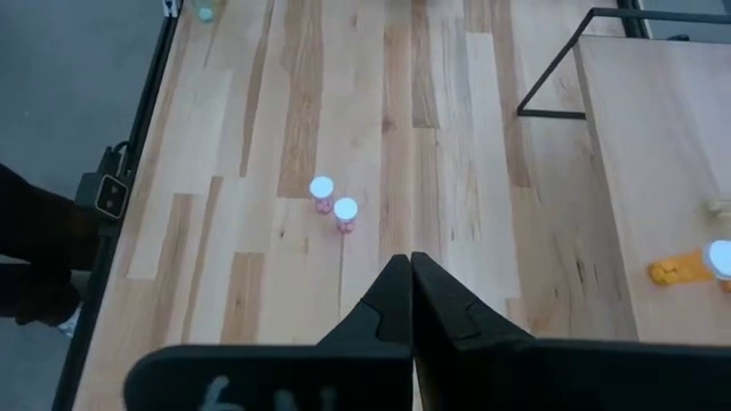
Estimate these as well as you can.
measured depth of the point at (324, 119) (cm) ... 52.3
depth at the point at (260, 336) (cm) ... 42.1
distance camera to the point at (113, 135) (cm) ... 140.7
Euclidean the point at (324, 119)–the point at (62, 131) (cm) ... 143.1
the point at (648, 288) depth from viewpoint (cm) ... 31.0
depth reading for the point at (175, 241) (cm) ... 45.2
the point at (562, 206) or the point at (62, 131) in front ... point at (562, 206)
